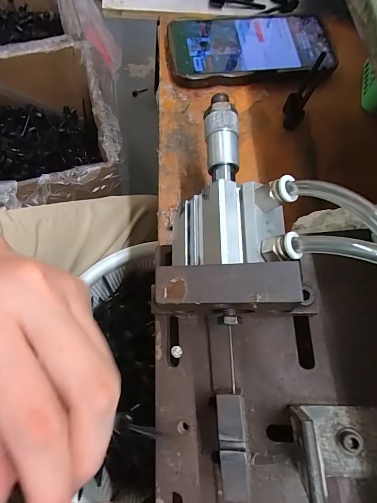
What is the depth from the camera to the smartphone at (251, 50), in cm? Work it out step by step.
Edge pixels: (168, 53), (331, 46)
Actual size parallel to the image plane ≈ 16.6 cm
Apparent size = √((331 − 168)² + (53 − 46)²) = 163 px
Focal length ≈ 320 px
Depth = focal length × actual size ÷ apparent size = 320 × 16.6 ÷ 163 = 32.6 cm
